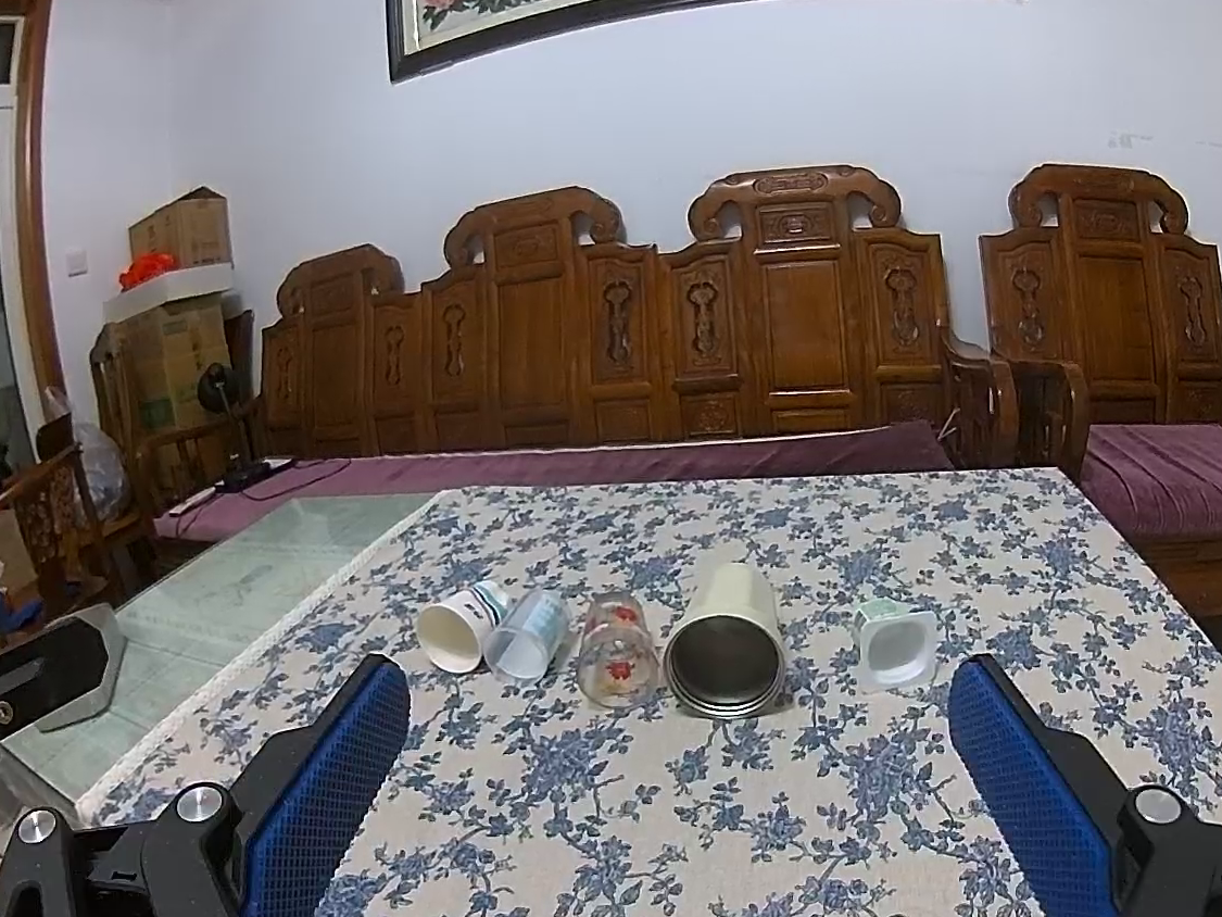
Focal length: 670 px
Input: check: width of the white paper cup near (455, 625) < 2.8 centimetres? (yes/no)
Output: No.
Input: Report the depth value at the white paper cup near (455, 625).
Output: 57.2 centimetres.
